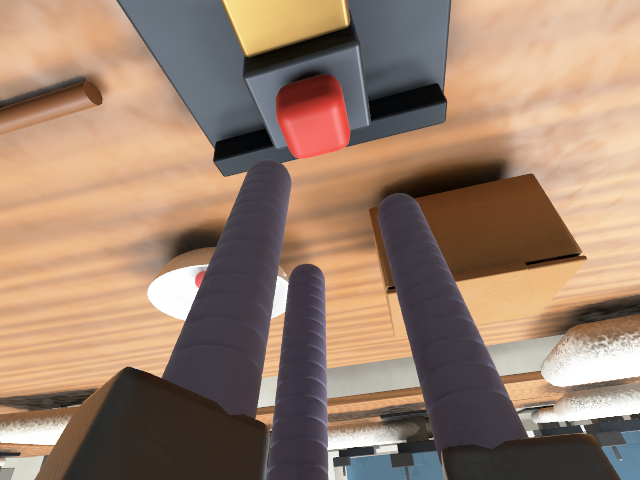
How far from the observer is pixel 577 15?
0.718 ft

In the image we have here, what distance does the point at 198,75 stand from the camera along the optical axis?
0.653 feet

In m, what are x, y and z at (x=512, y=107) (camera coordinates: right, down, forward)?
(0.162, -0.111, 0.275)

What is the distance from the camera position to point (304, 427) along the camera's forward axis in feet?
0.302

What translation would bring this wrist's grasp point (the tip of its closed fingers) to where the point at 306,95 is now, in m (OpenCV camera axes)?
(-0.008, -0.058, 0.011)

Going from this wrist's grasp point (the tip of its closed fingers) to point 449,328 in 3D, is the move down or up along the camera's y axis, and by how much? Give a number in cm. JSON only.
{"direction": "down", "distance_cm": 2.9}

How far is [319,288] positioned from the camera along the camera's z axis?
140 mm

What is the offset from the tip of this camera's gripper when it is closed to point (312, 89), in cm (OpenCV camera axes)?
(-0.6, -6.1, 1.3)

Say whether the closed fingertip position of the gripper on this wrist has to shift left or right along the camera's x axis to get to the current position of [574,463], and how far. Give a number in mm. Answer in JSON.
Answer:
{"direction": "right", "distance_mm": 38}

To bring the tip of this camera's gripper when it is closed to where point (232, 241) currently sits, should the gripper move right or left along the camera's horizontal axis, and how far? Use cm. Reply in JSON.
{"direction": "left", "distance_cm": 2.3}

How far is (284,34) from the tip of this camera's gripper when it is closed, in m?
0.092

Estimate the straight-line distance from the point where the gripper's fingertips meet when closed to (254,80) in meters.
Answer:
0.081

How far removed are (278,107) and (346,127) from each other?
3.4cm

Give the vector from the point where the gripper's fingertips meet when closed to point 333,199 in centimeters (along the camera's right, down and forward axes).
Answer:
(1.2, -3.4, 21.2)

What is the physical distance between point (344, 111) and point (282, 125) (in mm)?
30

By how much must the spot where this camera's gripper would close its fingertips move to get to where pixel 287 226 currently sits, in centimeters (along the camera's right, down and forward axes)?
(-4.0, -0.7, 24.4)

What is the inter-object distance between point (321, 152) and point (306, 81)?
34 mm

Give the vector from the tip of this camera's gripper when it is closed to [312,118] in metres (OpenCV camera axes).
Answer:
(-0.006, -0.048, 0.013)

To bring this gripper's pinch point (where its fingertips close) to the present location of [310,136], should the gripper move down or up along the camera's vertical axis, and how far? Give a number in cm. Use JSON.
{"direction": "up", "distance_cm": 4.2}

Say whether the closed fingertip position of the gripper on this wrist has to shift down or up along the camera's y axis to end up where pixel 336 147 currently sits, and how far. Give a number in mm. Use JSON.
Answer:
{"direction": "up", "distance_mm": 39}
